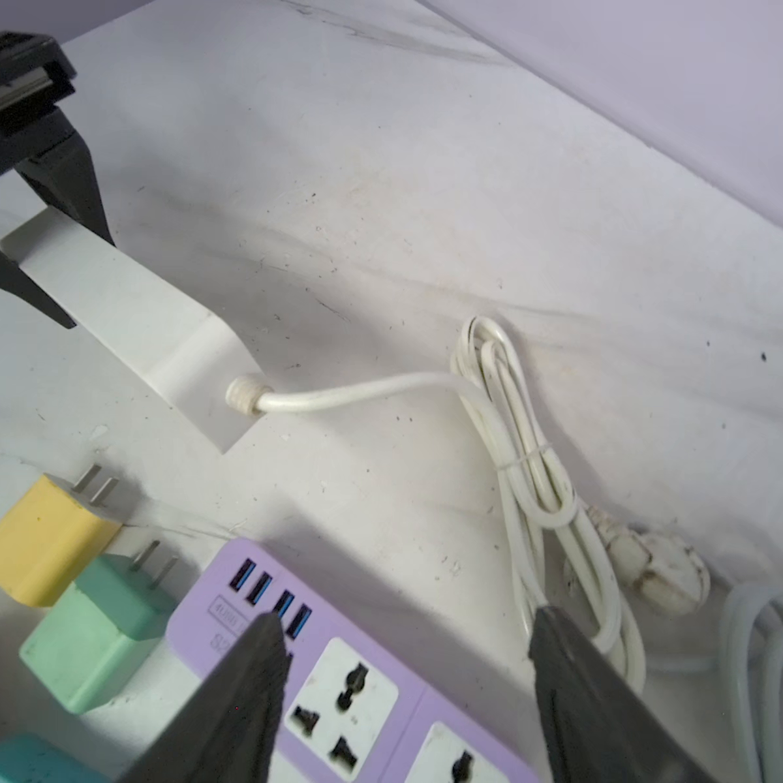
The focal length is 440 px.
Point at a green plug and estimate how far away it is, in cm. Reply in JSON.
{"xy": [102, 629], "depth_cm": 18.8}
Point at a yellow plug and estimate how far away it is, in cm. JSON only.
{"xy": [49, 536], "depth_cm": 20.5}
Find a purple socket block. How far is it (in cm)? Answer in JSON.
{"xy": [214, 613], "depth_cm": 18.9}
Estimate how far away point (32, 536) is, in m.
0.206
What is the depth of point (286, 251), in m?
0.306
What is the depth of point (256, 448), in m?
0.248
